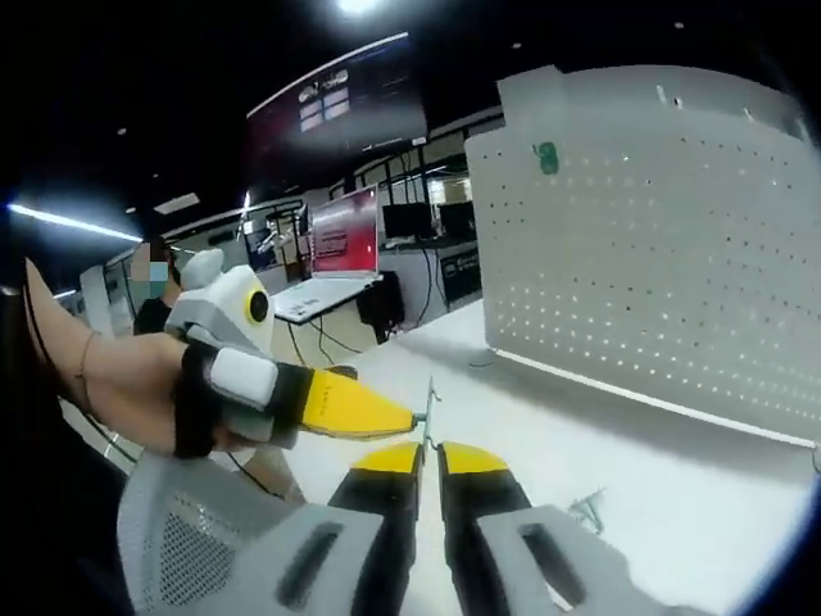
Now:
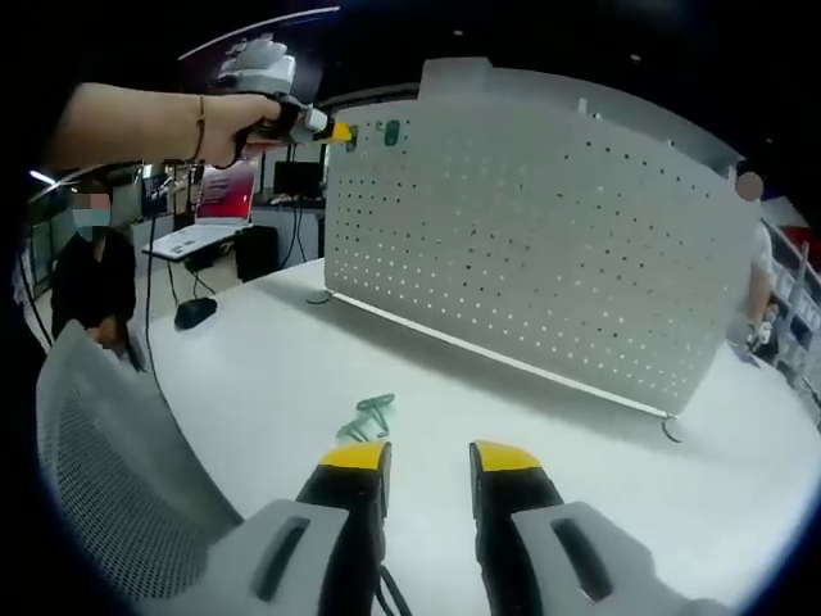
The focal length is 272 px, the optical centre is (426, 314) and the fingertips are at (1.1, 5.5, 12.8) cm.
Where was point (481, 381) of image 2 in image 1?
[668, 442]
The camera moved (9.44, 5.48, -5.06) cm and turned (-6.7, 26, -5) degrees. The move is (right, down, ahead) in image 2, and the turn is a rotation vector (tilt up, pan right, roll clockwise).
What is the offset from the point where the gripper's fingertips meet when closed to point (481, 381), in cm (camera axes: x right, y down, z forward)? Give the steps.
Same point in image 1: (668, 442)
Lens distortion: too large to triangulate
Depth by eye ≈ 35.9 cm
Right of the camera ≈ 7.5 cm
Down from the camera ≈ 9.2 cm
Offset = (right, down, depth) − fingertips = (7.5, 9.2, 35.9) − (1.1, 5.5, 12.8) = (6.4, 3.7, 23.1) cm
Would closing now pinch that exact spot? no
